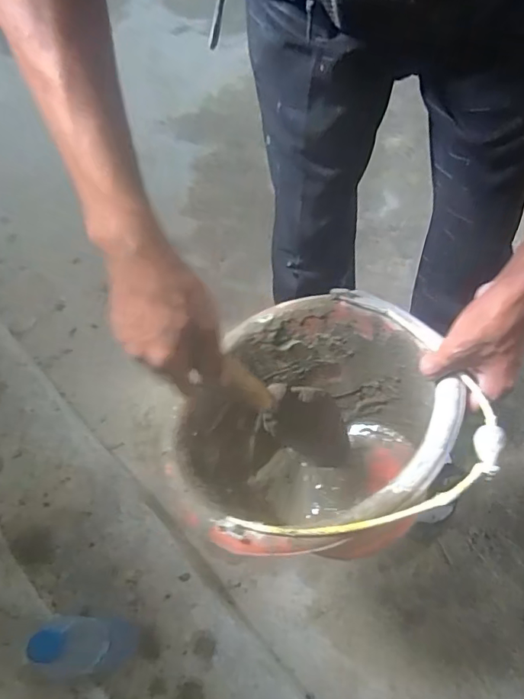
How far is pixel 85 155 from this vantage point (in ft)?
1.22

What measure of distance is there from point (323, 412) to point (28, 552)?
1.736ft

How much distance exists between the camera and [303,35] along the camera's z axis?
0.54 m

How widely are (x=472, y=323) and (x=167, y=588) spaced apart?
0.59 metres

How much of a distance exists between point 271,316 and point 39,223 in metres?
1.10

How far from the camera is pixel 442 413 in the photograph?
41.0 cm

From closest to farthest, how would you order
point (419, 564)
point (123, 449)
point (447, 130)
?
point (447, 130)
point (419, 564)
point (123, 449)

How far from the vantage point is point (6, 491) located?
0.86 meters

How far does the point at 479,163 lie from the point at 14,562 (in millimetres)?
820

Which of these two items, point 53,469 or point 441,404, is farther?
point 53,469

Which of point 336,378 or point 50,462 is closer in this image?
point 336,378

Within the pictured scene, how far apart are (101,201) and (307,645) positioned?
0.71m

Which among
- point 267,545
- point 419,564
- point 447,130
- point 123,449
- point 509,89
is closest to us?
point 267,545

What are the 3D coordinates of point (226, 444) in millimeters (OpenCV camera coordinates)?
(-38, 113, 576)

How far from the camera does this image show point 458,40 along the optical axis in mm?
541

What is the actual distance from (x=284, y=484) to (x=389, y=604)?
0.36 m

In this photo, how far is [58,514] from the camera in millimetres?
825

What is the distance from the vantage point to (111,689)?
0.65m

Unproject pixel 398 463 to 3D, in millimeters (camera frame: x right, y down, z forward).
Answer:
(171, 145, 596)

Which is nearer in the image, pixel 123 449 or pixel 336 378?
pixel 336 378

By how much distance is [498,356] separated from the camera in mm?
393

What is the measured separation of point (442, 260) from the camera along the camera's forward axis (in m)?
0.64

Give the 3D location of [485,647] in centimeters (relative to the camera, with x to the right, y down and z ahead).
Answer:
(36.1, 48.4, 71.3)
